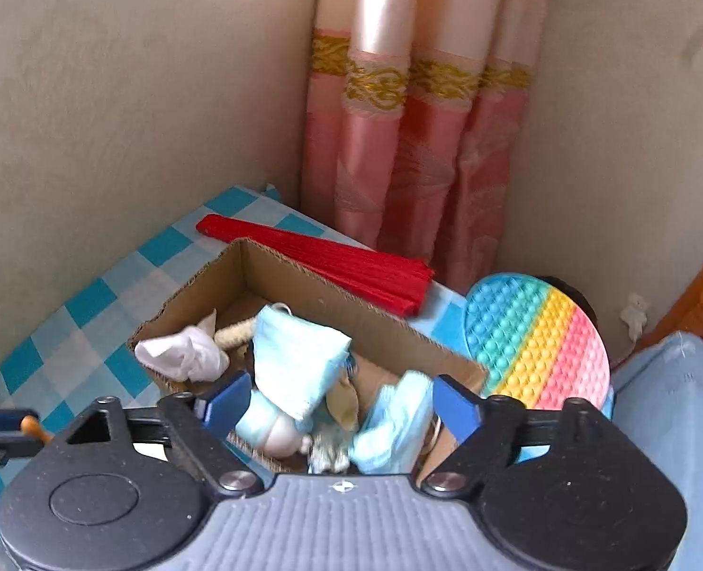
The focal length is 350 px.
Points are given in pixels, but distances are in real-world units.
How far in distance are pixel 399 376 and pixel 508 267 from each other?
0.907 meters

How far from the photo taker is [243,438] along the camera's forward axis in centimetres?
20.5

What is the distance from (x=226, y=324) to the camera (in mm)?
304

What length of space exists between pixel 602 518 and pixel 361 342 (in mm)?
253

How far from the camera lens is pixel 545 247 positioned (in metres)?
0.939

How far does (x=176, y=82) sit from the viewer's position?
0.984ft

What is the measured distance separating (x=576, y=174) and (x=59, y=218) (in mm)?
1048

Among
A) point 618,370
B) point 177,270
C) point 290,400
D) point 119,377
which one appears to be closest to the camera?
point 290,400

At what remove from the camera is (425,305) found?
1.193 ft

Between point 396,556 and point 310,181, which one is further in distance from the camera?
point 310,181

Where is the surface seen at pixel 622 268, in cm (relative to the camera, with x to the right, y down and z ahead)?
(79.9, -5.7, 80.9)

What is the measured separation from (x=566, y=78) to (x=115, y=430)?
38.72 inches

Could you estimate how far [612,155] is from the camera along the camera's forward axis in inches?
26.32

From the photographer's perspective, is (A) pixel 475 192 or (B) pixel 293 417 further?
(A) pixel 475 192

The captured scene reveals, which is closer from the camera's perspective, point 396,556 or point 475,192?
point 396,556

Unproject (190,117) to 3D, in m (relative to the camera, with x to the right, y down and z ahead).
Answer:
(-0.186, -0.198, 0.345)

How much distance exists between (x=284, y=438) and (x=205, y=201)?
34.9 centimetres

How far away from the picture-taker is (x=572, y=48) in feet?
1.882

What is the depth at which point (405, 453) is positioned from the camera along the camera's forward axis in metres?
0.216

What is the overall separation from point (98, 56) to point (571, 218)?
1058mm

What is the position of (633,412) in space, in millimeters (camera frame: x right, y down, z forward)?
(722, 314, 638)

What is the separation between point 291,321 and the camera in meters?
0.237

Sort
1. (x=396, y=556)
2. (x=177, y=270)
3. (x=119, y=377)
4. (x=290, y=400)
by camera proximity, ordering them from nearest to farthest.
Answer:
1. (x=396, y=556)
2. (x=290, y=400)
3. (x=119, y=377)
4. (x=177, y=270)
